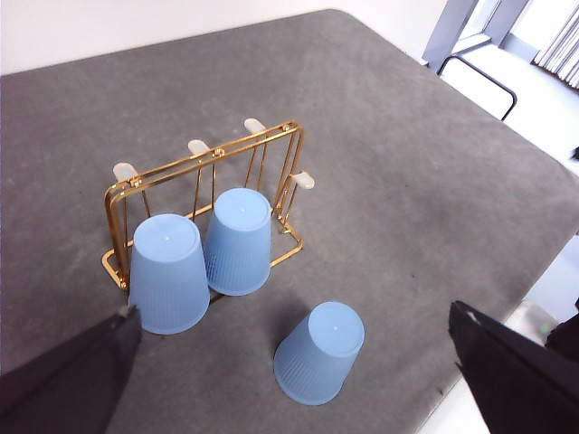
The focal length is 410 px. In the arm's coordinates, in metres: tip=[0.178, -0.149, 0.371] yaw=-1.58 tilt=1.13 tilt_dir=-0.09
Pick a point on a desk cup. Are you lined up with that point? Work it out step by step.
Desk cup: at (317, 353)
Going straight down, the gripper lands: below the picture
Offset right in the picture ≈ 0.062 m
Offset up in the picture ≈ 0.107 m
Picture right, in the arm's axes = (cos(yaw), sin(yaw)) = (cos(-1.58), sin(-1.58)) = (-0.009, -1.000)
Picture up, in the arm's axes = (-sin(yaw), cos(yaw)) = (1.000, -0.009)
Move = offset right × picture right + offset up × picture up = 0.062 × (-0.009, -1.000) + 0.107 × (1.000, -0.009) = (0.106, -0.063) m
New position = tip + move = (0.178, -0.149) + (0.106, -0.063) = (0.284, -0.212) m
Length of the move = √(0.106² + (-0.063)²) = 0.123 m
Lined up (within 0.02 m)? 0.123 ≥ 0.02, so no
